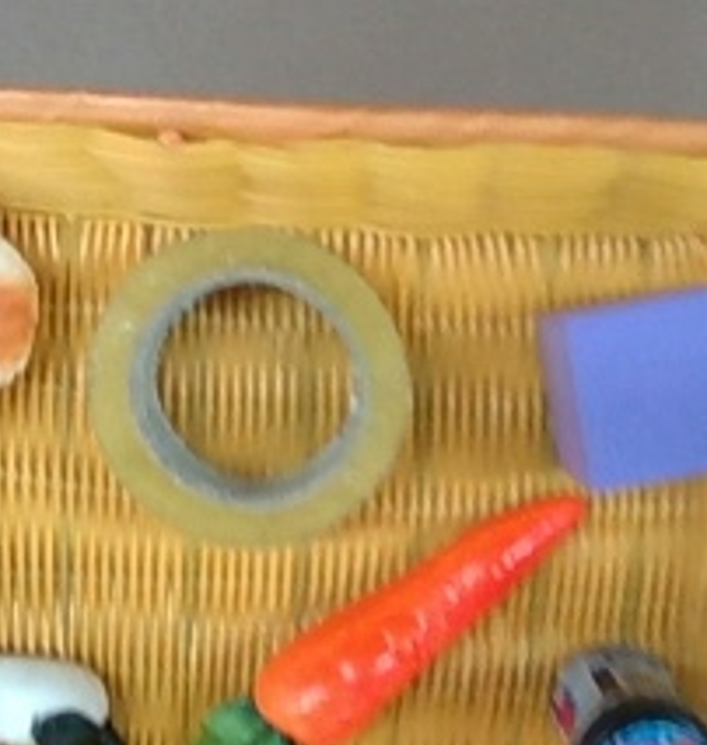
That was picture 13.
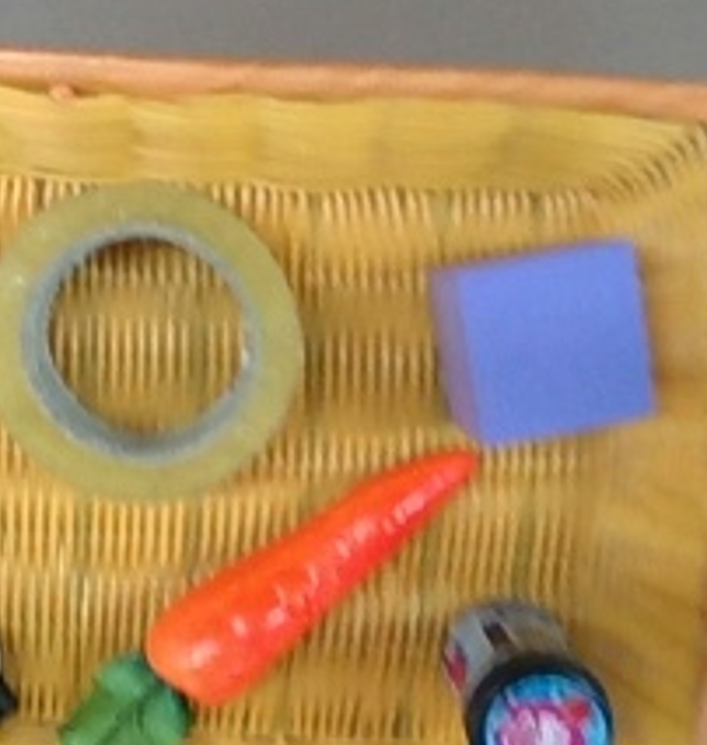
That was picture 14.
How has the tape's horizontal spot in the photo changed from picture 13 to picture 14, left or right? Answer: left
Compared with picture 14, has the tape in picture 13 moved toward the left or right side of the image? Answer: right
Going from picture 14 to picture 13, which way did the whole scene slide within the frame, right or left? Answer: right
